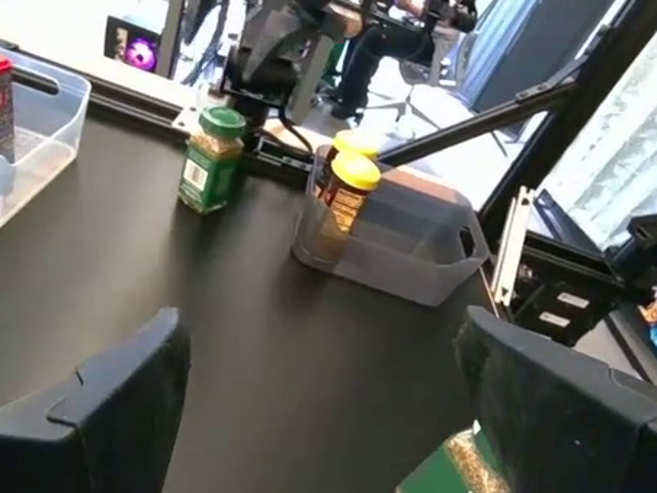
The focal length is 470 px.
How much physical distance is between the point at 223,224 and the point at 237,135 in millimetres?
99

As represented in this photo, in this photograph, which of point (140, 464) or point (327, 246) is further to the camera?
point (327, 246)

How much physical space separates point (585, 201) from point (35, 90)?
3135 mm

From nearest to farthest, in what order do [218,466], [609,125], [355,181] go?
[218,466] < [355,181] < [609,125]

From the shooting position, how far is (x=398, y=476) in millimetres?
355

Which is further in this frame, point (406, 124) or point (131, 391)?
point (406, 124)

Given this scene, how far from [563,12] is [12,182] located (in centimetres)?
420.0

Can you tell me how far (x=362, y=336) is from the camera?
0.456 m

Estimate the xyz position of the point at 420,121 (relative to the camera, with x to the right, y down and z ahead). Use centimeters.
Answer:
(68.7, -94.8, 367.2)

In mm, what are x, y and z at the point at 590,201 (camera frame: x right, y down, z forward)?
(1542, -266, 2954)

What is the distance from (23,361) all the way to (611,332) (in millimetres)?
2804

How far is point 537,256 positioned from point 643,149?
2.418 metres

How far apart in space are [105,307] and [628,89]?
10.171 ft

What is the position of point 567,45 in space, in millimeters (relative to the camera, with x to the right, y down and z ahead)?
(1800, -1524, 3772)

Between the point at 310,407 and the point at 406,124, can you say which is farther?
the point at 406,124

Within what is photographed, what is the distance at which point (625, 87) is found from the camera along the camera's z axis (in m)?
2.743

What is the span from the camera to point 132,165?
0.525 meters

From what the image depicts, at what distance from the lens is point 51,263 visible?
37.3cm

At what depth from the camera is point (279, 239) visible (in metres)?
0.526

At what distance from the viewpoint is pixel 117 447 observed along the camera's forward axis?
0.065m

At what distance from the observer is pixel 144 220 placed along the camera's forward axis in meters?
0.461

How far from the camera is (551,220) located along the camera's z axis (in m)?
3.159

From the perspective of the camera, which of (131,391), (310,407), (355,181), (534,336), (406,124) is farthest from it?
(406,124)
